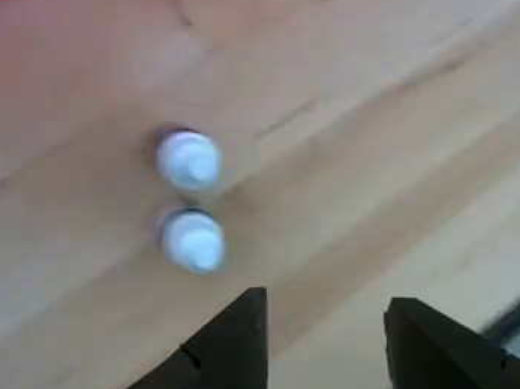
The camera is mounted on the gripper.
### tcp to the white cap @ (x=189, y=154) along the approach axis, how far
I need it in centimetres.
4.6 cm.

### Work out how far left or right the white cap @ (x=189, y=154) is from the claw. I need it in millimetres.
40 mm to the left.

